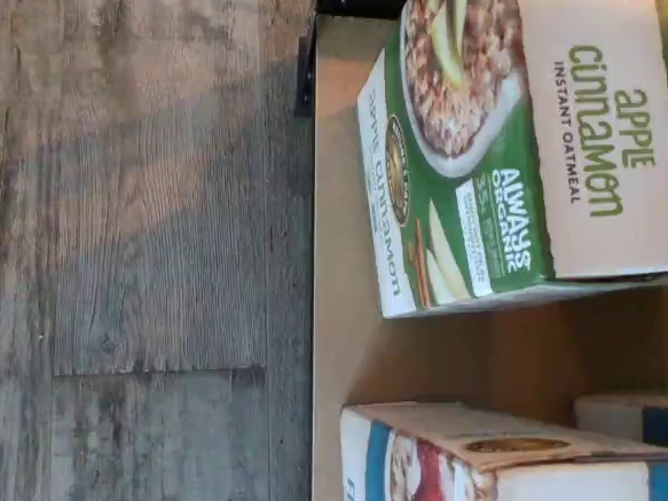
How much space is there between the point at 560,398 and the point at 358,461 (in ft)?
0.457

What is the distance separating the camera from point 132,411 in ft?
1.425

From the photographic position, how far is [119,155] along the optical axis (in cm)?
46.0

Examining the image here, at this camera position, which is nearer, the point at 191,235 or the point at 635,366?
the point at 635,366

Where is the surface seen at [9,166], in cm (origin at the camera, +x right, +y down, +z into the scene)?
(-21.0, -5.4, 45.2)

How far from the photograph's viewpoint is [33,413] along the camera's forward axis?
1.406 ft

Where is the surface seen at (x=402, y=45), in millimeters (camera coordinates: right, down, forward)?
(28, -84, 285)

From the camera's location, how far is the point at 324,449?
0.367 m

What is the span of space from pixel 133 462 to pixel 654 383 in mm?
312

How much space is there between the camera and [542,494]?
0.175 metres

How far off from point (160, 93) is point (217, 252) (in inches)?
4.53

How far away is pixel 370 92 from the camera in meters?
0.350

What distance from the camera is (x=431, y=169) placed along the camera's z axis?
0.846ft

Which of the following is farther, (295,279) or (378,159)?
(295,279)

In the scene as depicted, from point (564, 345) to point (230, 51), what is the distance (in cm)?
29.1

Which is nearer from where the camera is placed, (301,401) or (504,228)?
(504,228)

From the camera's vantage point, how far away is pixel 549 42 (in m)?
0.191

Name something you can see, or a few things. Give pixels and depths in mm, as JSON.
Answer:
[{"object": "wood floor", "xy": [133, 198], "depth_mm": 456}, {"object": "green-and-white carton", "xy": [512, 142], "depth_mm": 191}]
